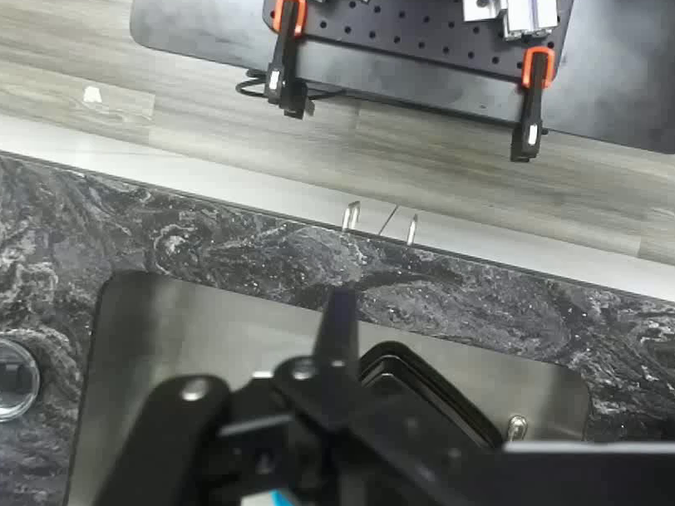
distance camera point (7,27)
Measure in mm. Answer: 1512 millimeters.
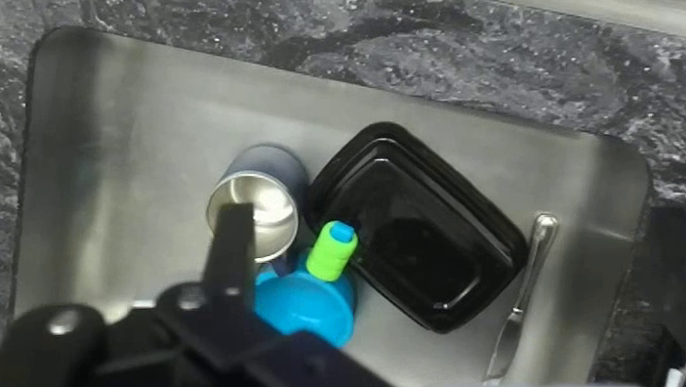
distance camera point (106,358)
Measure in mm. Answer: 109 millimeters.
